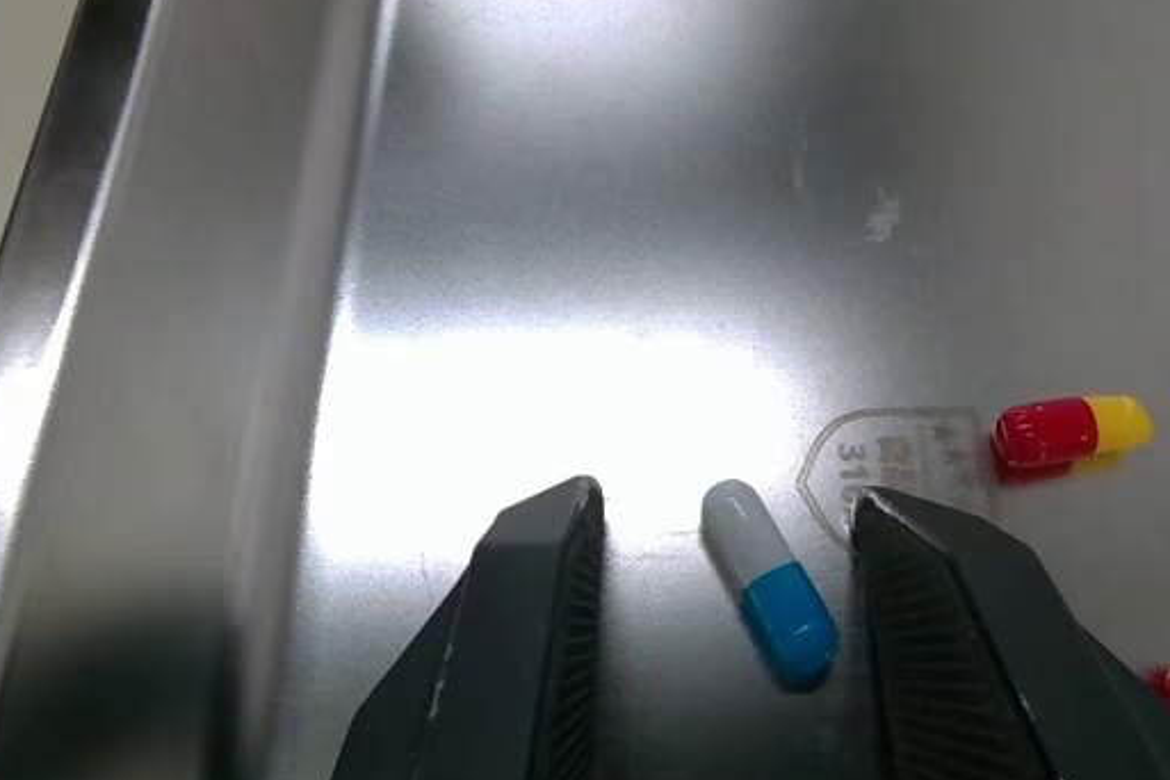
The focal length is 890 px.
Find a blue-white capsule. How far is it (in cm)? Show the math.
Pixel: (790, 623)
Edge pixels: (716, 484), (820, 680)
Size in the image = √((820 − 716)² + (680 − 484)²) = 222 px
True size ≈ 2.5 cm
Depth = focal length × true size / size in the image = 890 × 2.5 / 222 = 10.0 cm
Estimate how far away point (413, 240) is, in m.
0.119
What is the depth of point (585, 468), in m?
0.107
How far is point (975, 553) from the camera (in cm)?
7.6
